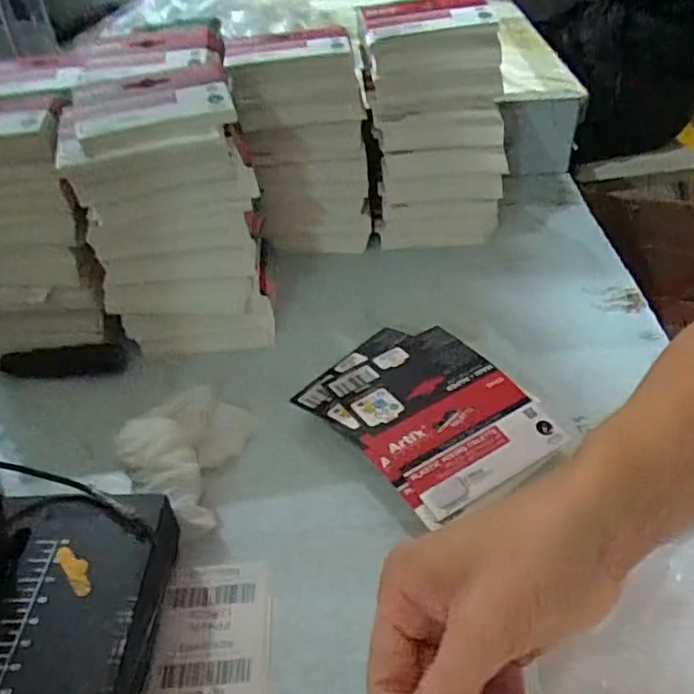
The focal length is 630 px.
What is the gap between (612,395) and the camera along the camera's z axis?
1.454ft

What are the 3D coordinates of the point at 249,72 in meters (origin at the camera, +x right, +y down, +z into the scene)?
(-0.075, -0.211, 0.486)

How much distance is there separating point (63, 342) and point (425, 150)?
1.083ft

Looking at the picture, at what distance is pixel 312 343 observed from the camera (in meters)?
0.497

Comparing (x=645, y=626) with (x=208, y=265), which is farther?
(x=208, y=265)

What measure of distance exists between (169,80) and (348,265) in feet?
0.709

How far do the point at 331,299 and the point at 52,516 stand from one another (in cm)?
28.2

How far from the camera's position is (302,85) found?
0.498 meters

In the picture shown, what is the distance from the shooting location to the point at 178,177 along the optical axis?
16.20 inches

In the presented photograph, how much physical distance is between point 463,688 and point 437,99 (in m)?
0.442

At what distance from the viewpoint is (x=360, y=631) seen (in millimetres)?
320

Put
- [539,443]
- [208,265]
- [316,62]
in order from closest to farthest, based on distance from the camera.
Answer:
[539,443]
[208,265]
[316,62]

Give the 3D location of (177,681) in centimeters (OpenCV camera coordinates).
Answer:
(-8.2, 16.2, 30.5)

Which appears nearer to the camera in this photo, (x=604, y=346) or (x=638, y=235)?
(x=604, y=346)

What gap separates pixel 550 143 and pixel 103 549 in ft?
1.887

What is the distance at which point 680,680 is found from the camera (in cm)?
23.8

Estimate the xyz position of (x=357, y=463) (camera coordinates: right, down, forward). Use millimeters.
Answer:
(7, 74, 400)

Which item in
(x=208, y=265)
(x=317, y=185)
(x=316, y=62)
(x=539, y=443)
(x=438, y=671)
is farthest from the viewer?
(x=317, y=185)

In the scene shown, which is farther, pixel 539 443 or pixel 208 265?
pixel 208 265

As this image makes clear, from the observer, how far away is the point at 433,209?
1.827 ft

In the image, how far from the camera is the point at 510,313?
1.673 ft

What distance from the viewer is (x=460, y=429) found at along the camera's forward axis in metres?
0.381

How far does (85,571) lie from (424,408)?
20.8 cm
